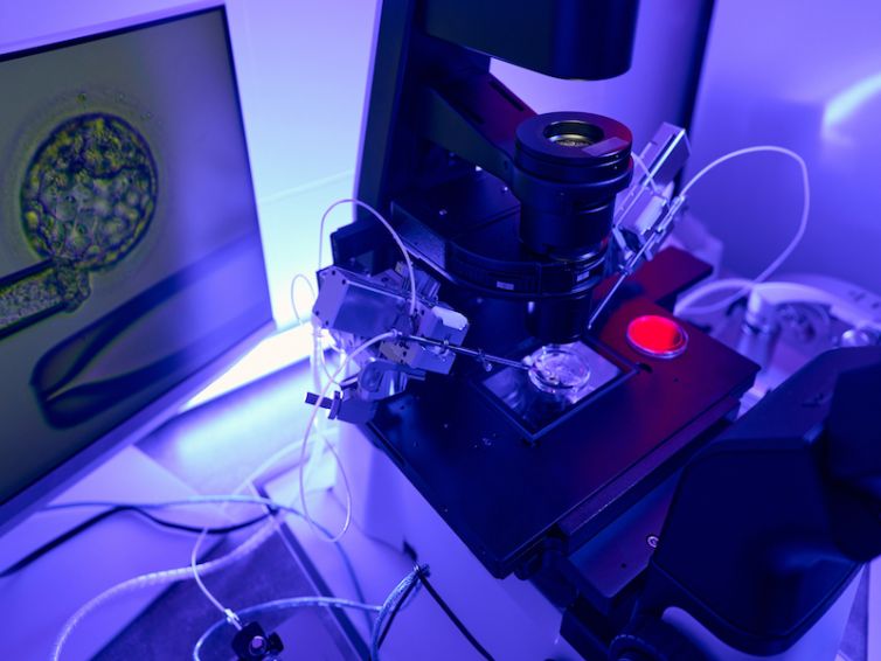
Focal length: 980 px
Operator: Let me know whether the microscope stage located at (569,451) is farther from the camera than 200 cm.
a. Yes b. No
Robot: b.
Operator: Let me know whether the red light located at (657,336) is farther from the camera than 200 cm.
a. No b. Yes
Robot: a.
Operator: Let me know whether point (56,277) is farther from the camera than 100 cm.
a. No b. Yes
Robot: a.
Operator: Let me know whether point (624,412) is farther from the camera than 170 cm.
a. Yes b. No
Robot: b.
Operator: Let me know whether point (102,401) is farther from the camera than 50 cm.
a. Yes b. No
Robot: a.
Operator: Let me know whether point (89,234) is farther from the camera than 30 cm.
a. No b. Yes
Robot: b.
